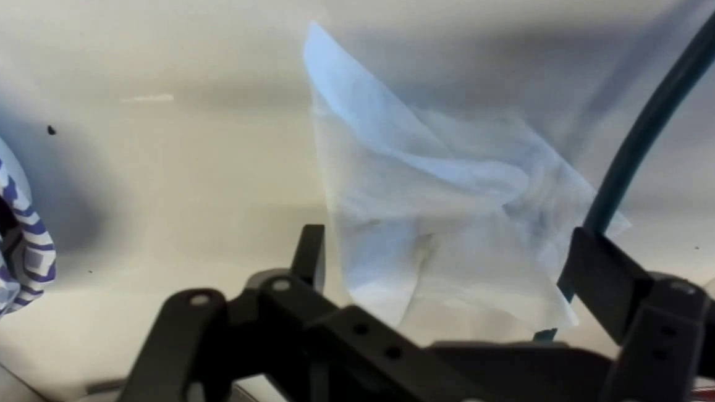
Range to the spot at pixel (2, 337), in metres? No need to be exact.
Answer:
0.31 metres or so.
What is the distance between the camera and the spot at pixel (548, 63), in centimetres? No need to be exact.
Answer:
16 centimetres from the camera.
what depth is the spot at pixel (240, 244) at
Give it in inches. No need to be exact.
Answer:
Looks like 9 inches.
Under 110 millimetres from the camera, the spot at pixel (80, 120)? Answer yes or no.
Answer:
no
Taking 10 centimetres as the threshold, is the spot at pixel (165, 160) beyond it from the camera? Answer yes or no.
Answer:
yes
